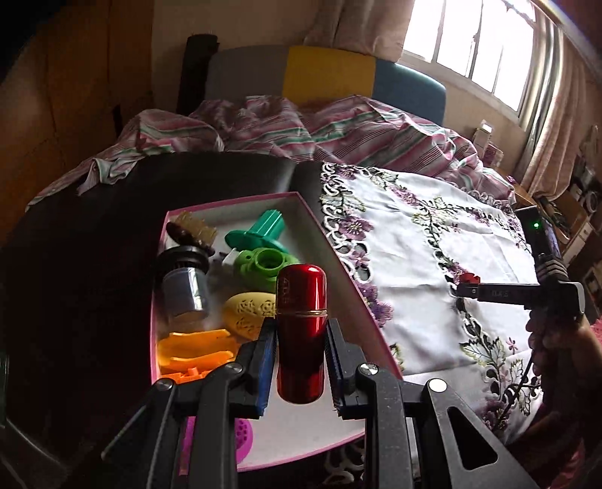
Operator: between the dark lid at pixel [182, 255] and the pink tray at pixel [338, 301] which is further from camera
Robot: The pink tray.
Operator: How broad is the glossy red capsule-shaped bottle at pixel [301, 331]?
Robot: Roughly 2 cm.
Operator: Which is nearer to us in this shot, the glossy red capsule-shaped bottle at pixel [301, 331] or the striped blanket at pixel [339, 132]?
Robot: The glossy red capsule-shaped bottle.
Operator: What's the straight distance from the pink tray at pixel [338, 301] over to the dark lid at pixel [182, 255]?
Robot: Roughly 16 cm.
